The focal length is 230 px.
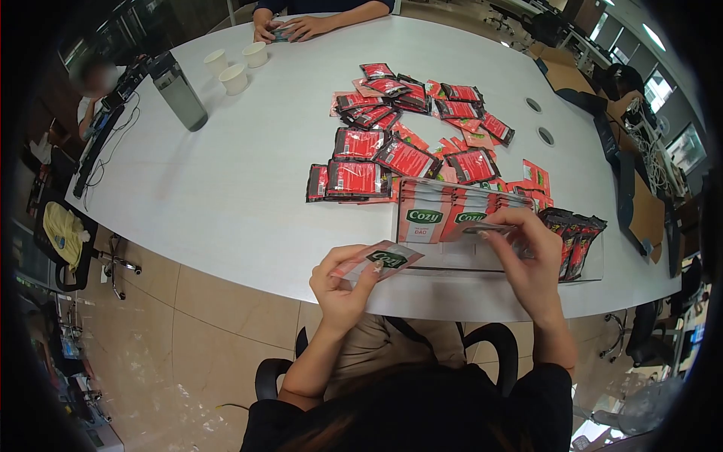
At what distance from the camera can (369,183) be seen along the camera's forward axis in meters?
0.335

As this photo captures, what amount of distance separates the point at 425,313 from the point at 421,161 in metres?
0.225

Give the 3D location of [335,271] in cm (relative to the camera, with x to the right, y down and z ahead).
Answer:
(-2.9, 4.5, 21.7)

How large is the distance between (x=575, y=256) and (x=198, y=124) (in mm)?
814

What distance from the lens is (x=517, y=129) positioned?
0.676 meters

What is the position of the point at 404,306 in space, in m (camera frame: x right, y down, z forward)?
(0.051, 0.107, 0.288)

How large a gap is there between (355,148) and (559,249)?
31.4 centimetres

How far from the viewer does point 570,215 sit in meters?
0.248

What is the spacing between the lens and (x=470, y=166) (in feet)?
1.162

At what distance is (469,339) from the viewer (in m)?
0.529

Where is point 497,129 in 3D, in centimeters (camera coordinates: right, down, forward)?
(27.6, -19.9, 39.7)

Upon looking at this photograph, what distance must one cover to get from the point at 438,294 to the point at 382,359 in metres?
0.216

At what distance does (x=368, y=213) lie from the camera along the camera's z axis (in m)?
0.333

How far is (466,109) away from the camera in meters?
0.403

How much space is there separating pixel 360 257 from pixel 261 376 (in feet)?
1.303

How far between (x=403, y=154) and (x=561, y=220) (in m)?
0.272

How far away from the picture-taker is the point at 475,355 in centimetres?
91.0

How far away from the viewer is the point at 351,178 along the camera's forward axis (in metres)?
0.334
